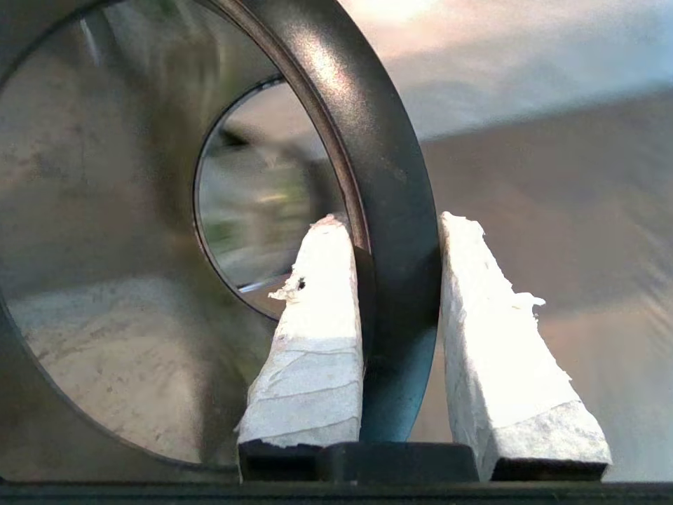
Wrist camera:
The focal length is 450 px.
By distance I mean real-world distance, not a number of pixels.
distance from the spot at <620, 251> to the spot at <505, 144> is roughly 27.8 cm
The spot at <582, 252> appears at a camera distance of 77.4 cm.
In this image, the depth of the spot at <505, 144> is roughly 78.2 cm.
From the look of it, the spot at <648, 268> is 76.8 cm from the camera.
